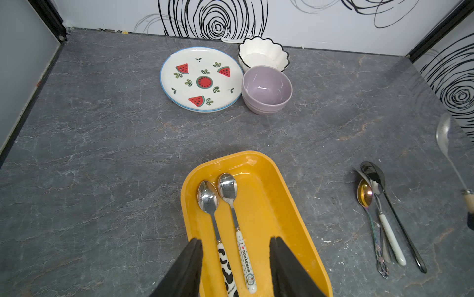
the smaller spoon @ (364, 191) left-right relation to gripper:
right
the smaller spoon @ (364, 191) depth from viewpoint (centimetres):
34.5
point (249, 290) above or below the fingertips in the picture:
below
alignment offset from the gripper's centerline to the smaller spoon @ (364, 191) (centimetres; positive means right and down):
[26.9, 13.9]
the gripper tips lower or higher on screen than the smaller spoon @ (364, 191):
lower
